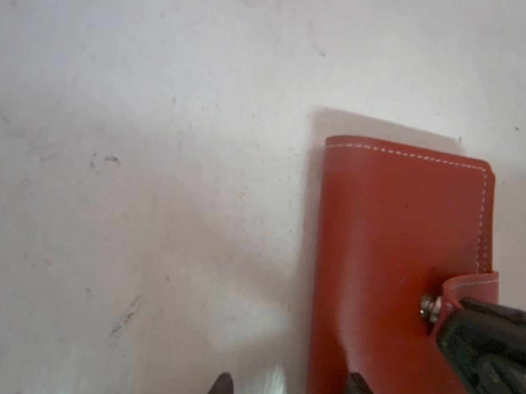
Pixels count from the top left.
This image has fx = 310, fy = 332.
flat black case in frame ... no
fingertips to the shiny metal snap ... 5.9cm
